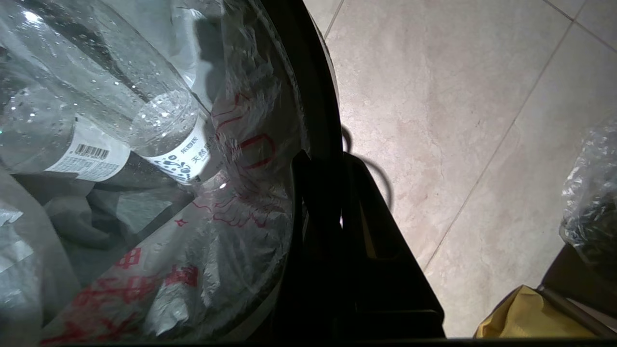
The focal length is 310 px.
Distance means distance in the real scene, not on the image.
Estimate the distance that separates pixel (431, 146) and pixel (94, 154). 40.2 centimetres
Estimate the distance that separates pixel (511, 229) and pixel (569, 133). 17.3 centimetres
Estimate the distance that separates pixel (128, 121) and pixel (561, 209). 62.5 centimetres
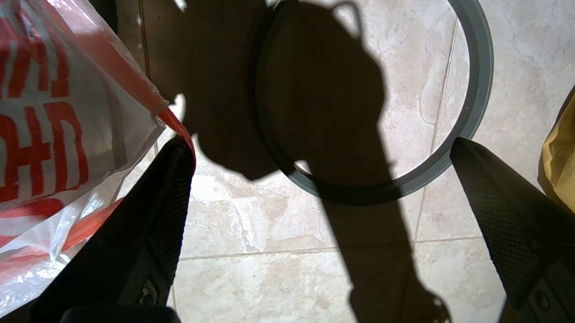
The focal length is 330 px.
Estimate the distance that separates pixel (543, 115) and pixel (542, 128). 1.6 centimetres
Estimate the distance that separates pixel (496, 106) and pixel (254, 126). 28.3 centimetres
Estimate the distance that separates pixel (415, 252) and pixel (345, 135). 20.3 centimetres
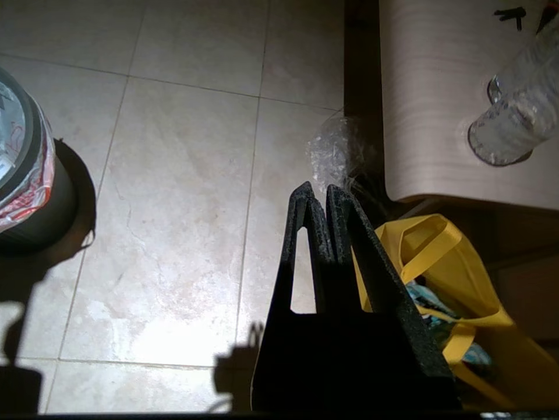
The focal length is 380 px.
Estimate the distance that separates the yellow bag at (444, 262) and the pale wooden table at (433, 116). 20.1 centimetres
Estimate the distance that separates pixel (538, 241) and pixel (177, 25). 95.2 centimetres
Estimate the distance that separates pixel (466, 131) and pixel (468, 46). 14.3 centimetres
